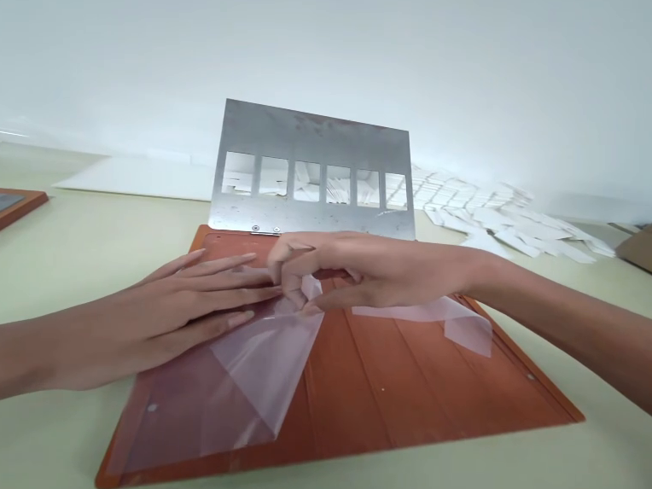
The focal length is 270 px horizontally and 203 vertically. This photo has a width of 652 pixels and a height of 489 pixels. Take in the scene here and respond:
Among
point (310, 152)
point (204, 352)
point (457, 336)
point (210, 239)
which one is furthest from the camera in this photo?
point (310, 152)

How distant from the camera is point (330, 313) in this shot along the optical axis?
25.1 centimetres

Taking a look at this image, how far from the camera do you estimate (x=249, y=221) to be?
0.327 m

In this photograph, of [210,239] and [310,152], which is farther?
[310,152]

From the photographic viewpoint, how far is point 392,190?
539mm

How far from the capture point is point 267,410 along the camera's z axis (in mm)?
166

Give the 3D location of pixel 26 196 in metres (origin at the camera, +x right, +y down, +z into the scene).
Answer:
(-0.359, -0.076, 0.293)

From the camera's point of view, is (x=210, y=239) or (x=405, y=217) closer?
(x=210, y=239)

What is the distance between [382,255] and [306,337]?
0.104 metres

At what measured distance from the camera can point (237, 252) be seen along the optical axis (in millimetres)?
295

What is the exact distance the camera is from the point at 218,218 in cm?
31.5

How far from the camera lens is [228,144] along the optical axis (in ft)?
1.089

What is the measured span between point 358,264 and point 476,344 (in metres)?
0.171

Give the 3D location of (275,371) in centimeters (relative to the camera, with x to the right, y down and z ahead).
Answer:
(-3.5, 11.3, 18.5)

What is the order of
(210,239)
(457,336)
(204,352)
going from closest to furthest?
(204,352) < (457,336) < (210,239)

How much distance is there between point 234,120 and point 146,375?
1.228 feet

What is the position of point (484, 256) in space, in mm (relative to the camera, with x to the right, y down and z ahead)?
(99, 10, 177)

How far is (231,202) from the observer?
0.325 meters

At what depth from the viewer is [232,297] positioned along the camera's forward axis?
0.674 ft

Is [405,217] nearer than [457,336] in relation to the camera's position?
No

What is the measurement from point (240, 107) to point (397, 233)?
1.046 feet

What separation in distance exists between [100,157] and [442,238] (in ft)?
2.148

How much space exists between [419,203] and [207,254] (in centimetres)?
45.1
